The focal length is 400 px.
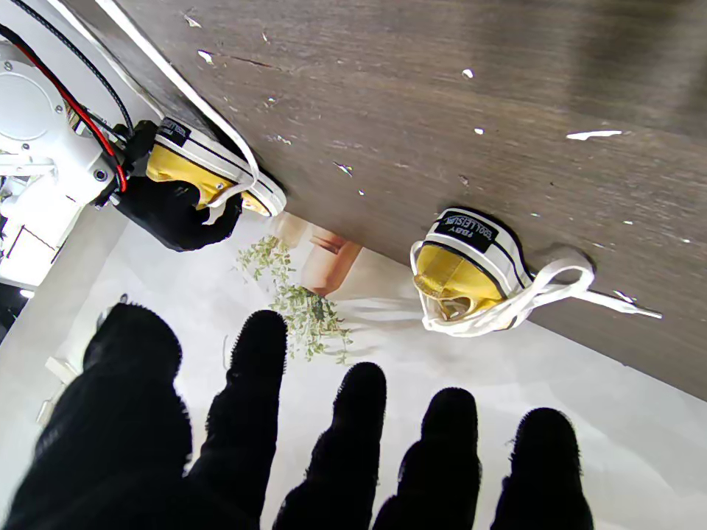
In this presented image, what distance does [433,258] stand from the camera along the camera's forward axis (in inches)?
11.96

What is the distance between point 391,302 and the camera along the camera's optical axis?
63.2 centimetres

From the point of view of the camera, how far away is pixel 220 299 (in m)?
0.755

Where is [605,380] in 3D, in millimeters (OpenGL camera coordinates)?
(313, -145, -524)

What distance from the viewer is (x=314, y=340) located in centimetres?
67.0

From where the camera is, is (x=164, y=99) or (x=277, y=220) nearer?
(x=164, y=99)

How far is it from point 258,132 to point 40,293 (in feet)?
2.768

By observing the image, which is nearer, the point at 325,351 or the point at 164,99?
the point at 164,99

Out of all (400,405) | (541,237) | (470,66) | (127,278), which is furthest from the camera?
(127,278)

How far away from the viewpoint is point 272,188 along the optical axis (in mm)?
522

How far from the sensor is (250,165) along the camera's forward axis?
465 mm

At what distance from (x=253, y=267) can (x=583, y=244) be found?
1.898 ft

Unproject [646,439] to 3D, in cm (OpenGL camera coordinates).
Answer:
(34.7, -20.7, -49.7)

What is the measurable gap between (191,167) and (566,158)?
0.367 metres

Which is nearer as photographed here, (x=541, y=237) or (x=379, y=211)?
(x=541, y=237)

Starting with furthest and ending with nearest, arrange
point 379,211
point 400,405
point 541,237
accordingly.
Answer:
point 400,405 → point 379,211 → point 541,237

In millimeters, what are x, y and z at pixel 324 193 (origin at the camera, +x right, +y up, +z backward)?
(-37, 85, -488)

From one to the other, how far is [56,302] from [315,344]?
0.662 m

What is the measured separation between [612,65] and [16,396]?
1.160 meters

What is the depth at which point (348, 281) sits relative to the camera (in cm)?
66.7

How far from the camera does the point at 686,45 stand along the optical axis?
4.65 inches

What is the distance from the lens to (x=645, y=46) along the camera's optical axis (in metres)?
0.124

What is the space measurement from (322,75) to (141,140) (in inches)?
10.48
